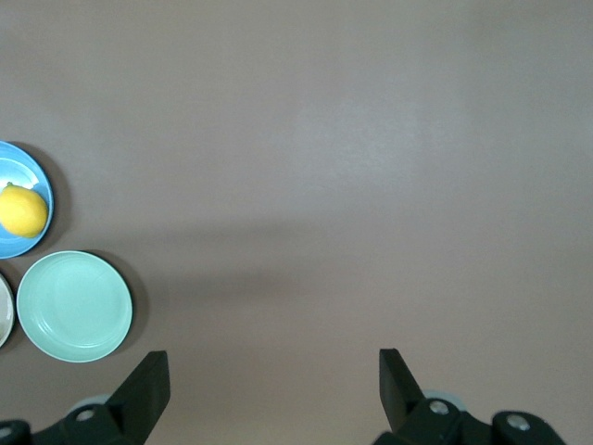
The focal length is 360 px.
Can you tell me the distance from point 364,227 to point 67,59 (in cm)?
56.4

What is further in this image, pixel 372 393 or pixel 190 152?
pixel 372 393

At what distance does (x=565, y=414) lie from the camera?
2.075 ft

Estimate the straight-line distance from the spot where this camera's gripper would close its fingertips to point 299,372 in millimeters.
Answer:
515

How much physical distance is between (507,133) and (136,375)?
2.084 ft

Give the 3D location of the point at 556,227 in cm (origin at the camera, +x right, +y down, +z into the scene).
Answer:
(43.1, 0.6, 59.4)

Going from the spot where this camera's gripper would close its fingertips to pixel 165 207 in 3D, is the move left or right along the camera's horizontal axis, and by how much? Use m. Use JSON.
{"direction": "left", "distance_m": 0.216}

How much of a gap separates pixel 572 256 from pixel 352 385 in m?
0.435

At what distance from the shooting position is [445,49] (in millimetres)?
566

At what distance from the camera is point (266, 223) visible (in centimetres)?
60.7

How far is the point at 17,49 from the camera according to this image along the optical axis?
1.916 ft

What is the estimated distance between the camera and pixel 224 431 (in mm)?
653

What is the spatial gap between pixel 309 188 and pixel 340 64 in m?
0.205

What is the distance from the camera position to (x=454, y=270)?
0.608 meters

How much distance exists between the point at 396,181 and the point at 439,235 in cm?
11.7

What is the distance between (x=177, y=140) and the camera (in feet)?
1.952

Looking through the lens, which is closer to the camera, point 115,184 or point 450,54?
point 450,54

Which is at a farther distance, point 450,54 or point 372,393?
point 372,393

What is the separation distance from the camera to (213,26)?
572 mm

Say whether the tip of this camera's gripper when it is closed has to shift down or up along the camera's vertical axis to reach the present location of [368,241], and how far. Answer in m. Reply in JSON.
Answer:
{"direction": "up", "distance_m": 0.030}

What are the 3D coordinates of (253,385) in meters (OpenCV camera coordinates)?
(-0.082, 0.290, 0.641)

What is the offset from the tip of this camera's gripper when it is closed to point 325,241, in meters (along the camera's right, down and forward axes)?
(0.056, -0.030, 0.444)

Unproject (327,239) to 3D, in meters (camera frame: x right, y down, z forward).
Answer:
(0.048, 0.026, 0.607)

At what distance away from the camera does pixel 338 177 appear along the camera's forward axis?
595mm

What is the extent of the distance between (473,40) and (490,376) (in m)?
0.569
